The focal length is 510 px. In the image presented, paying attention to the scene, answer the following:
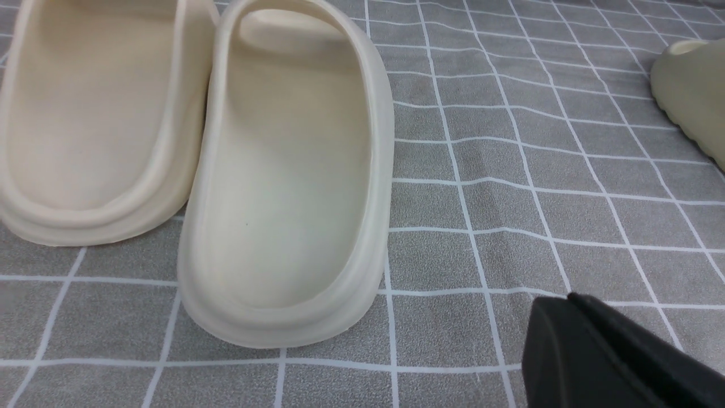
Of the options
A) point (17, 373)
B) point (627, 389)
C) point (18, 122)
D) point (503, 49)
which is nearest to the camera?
point (627, 389)

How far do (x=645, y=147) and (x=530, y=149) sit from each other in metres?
0.09

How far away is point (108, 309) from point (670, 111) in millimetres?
383

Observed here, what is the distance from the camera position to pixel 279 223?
238 millimetres

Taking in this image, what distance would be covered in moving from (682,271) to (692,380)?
0.22 meters

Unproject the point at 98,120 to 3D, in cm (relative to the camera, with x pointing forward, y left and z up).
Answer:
(27.2, 14.1, 4.7)

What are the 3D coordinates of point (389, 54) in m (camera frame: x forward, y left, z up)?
(0.388, -0.019, 0.118)

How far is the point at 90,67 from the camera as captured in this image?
299 millimetres

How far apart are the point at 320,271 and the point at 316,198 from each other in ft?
0.15

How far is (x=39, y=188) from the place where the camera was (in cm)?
23.1

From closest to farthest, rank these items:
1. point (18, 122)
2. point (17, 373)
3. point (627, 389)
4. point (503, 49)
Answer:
point (627, 389)
point (17, 373)
point (18, 122)
point (503, 49)

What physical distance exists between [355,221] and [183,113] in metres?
0.10

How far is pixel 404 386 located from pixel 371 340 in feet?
0.08

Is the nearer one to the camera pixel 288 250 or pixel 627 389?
pixel 627 389

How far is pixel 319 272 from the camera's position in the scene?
0.22 m

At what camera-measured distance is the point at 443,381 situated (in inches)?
8.24

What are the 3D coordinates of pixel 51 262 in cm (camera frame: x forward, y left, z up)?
(22.1, 13.5, -2.2)

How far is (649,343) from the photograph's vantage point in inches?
3.77

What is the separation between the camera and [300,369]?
20.4 cm

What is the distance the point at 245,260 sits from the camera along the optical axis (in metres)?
0.22

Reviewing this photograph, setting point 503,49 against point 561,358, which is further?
point 503,49

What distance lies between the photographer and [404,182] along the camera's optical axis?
11.47 inches
